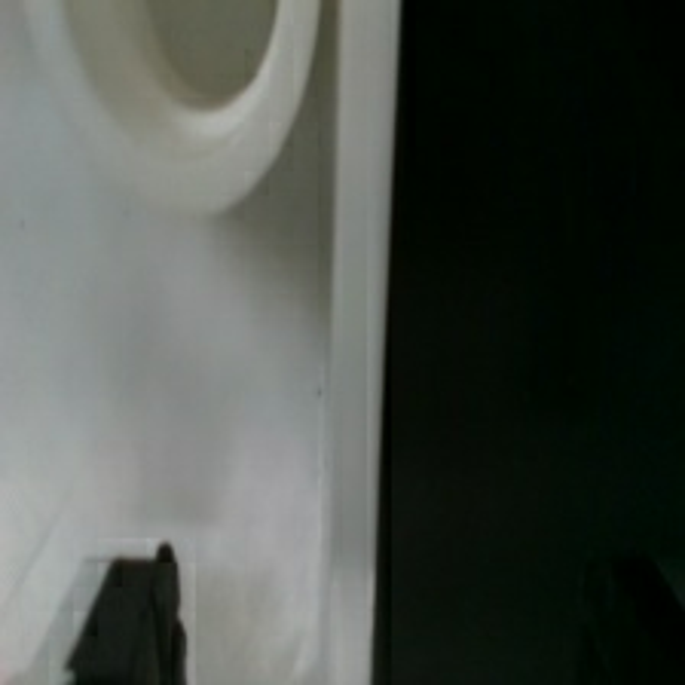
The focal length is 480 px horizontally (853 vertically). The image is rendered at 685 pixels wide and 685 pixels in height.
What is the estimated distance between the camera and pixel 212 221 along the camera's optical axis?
8.5 centimetres

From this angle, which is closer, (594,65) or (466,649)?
(594,65)

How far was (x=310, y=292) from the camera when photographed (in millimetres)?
89

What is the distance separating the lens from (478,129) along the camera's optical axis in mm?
86

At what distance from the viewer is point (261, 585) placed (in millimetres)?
100

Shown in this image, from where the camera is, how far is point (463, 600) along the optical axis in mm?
106

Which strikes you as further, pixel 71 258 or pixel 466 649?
pixel 466 649

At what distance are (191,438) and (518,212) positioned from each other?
0.217 feet

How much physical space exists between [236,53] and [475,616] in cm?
8.1

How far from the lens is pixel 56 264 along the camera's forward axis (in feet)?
0.279

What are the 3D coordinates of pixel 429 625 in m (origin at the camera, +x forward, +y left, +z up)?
(0.106, -0.018, -0.036)

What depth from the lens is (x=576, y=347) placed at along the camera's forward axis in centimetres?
9.5

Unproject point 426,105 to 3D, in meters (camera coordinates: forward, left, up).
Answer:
(0.085, -0.014, 0.023)

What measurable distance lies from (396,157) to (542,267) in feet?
0.102

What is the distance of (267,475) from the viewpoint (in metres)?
0.095

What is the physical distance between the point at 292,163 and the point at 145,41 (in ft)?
0.083

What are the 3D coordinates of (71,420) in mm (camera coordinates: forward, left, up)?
(91, 51, -9)

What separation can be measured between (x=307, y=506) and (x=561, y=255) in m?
0.056

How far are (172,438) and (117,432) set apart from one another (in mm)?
10

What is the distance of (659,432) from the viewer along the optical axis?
0.331 feet

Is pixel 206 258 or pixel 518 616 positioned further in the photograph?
pixel 518 616
